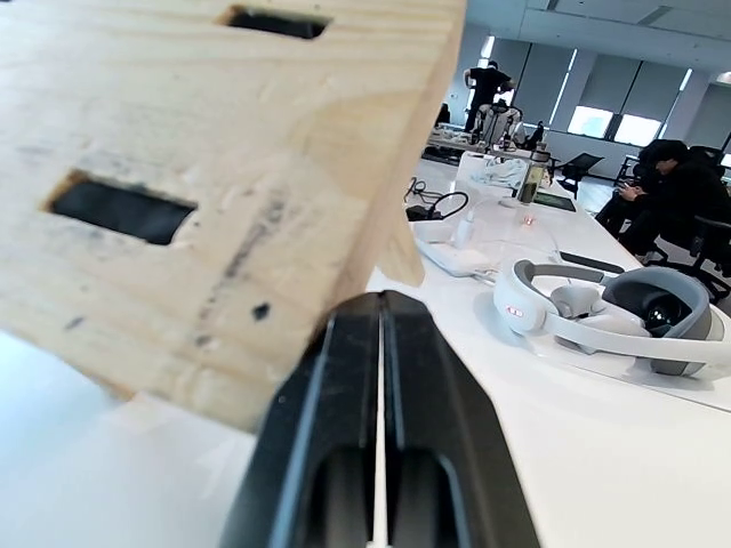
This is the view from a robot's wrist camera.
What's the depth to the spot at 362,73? 4.2 in
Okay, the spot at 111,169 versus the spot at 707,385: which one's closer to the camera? The spot at 111,169
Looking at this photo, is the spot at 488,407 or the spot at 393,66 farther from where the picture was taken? The spot at 393,66
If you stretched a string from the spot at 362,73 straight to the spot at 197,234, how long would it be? 2.8 in
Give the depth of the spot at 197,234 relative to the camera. 3.4 in
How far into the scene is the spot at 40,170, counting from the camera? 3.8 in
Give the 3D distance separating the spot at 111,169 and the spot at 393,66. 3.4 in
